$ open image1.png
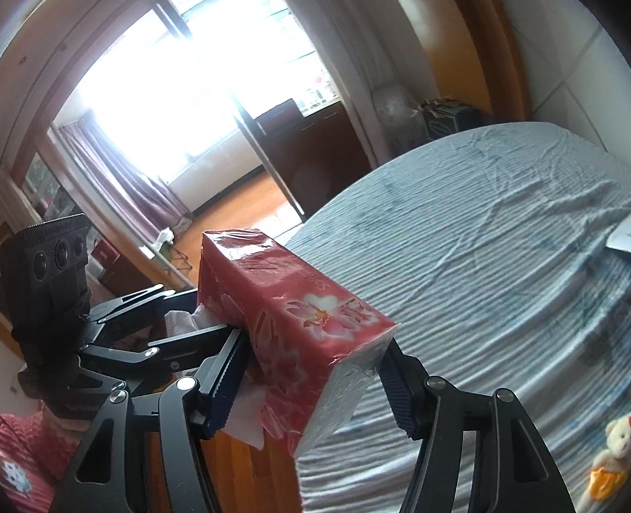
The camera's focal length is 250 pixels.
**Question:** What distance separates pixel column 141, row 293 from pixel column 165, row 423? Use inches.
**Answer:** 6.5 inches

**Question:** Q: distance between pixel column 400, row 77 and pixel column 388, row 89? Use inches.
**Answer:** 7.8 inches

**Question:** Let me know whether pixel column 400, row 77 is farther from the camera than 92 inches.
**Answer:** no

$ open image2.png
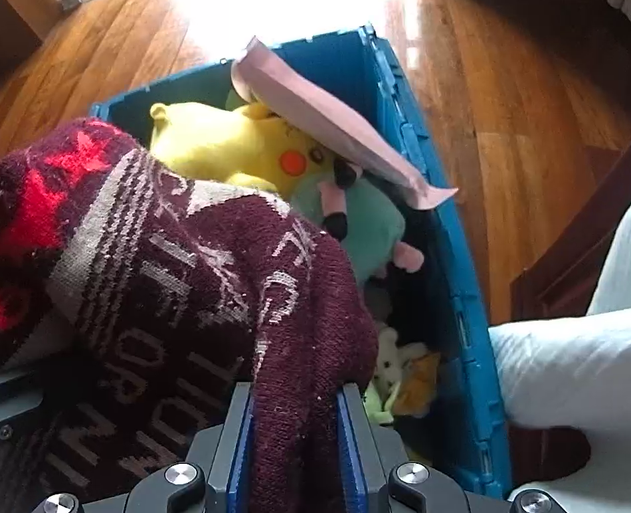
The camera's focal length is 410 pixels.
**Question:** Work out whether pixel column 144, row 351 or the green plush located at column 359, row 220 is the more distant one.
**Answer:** the green plush located at column 359, row 220

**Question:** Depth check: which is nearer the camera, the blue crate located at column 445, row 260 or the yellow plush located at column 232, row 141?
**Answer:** the blue crate

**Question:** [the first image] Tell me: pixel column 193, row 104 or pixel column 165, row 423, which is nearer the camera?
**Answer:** pixel column 165, row 423

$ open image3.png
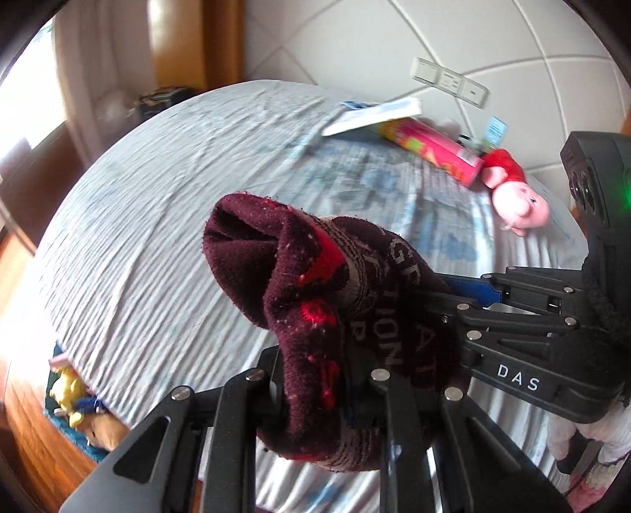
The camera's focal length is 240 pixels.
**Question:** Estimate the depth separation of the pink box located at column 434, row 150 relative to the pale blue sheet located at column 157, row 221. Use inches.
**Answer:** 3.8 inches

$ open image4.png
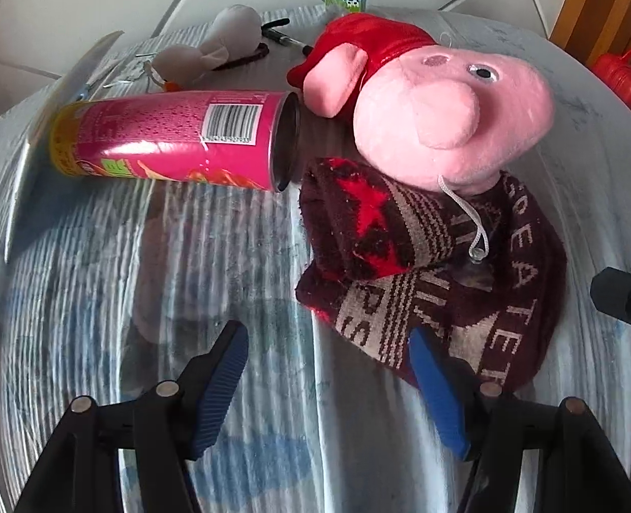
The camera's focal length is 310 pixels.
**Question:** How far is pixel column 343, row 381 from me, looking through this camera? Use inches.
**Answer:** 6.3 inches

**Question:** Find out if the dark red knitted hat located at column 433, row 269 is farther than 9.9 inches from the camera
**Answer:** no

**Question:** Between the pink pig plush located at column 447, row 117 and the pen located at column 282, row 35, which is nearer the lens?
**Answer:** the pink pig plush

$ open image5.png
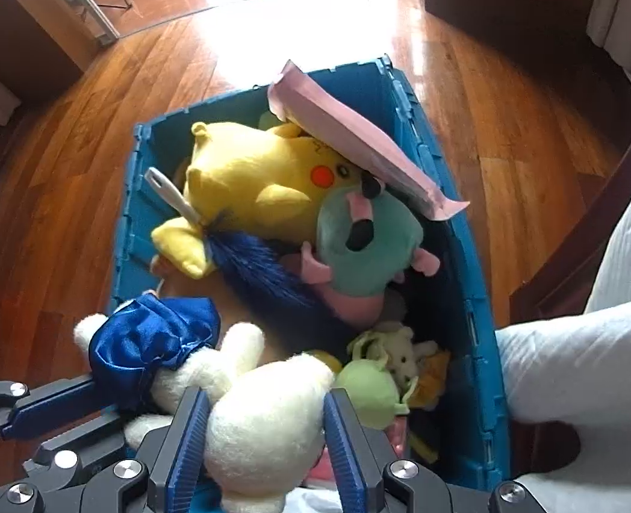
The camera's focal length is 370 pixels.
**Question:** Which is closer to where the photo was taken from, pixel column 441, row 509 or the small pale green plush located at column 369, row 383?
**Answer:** pixel column 441, row 509

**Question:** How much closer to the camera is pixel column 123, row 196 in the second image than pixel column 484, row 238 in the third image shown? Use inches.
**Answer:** 7.8 inches

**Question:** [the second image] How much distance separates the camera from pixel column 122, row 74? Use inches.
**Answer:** 39.6 inches

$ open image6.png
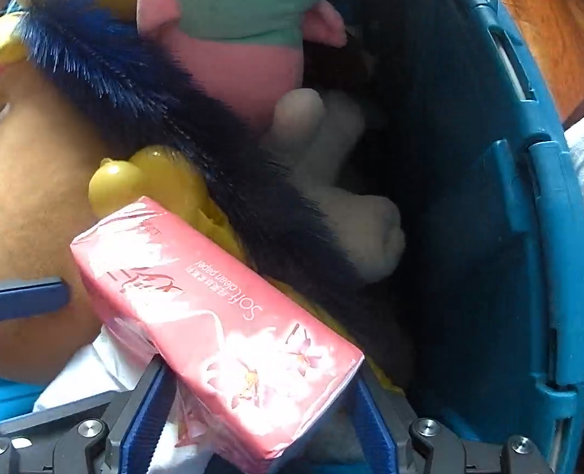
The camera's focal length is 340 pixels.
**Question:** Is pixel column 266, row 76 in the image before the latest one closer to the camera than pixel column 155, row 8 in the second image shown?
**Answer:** yes

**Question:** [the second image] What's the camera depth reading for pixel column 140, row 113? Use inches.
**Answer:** 21.1 inches

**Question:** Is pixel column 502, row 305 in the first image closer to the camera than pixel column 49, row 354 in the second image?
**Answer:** no

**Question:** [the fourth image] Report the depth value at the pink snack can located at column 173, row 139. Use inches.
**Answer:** 6.6 inches

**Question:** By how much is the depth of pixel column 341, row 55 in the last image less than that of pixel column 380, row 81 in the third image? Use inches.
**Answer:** 17.9 inches

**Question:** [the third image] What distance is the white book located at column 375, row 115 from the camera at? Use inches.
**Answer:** 14.2 inches

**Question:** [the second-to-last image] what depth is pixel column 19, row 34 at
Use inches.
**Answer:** 41.0 inches

